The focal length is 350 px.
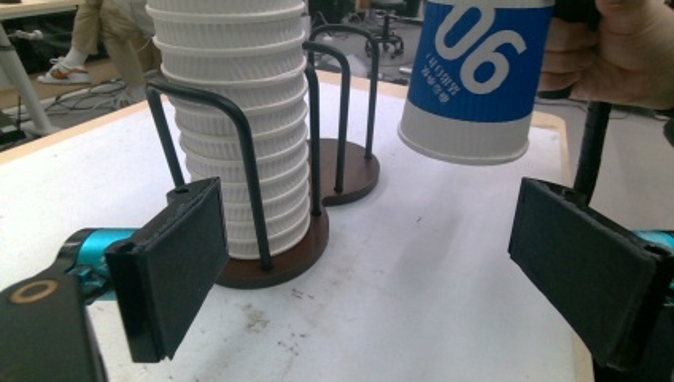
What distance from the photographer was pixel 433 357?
19.4 centimetres

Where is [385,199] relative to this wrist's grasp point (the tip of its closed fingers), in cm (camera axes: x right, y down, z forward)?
(3.4, 0.1, 20.1)

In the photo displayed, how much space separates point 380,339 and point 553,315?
11.4cm

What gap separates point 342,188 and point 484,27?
174 mm

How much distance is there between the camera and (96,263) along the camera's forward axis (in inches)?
2.51

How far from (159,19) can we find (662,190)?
2032 mm

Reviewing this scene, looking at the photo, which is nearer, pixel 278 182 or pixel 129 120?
pixel 278 182

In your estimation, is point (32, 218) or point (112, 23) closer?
point (32, 218)

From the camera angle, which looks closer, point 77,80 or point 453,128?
point 453,128

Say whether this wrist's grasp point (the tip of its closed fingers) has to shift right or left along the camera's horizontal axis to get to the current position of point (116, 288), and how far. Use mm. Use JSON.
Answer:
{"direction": "left", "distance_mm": 48}

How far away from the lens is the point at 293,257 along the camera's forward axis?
238mm

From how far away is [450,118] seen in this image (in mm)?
180

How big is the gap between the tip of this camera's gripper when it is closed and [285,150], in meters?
0.100

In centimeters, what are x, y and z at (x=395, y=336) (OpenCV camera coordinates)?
(3.4, 8.6, 20.4)

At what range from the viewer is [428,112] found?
18.7 centimetres

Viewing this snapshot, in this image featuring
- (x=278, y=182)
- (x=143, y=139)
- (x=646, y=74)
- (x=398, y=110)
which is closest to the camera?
(x=278, y=182)

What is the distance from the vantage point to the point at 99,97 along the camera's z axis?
2141 mm

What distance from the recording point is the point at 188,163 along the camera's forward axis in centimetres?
20.6

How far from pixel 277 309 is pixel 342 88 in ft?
0.514

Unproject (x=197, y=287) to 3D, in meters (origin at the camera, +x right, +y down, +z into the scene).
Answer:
(-0.032, 0.022, 0.078)

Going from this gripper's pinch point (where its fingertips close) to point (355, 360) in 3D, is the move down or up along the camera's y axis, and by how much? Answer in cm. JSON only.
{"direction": "down", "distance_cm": 8.7}

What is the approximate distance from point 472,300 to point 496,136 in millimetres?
112

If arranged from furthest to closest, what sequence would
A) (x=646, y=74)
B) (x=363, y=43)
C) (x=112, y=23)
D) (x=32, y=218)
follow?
(x=363, y=43), (x=112, y=23), (x=32, y=218), (x=646, y=74)

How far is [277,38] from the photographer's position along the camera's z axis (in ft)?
0.544

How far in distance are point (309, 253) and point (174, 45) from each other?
0.151 meters

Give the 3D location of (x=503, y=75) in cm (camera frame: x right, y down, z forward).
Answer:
(8.0, -5.5, 16.5)

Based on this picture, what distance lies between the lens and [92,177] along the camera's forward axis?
33.0 centimetres
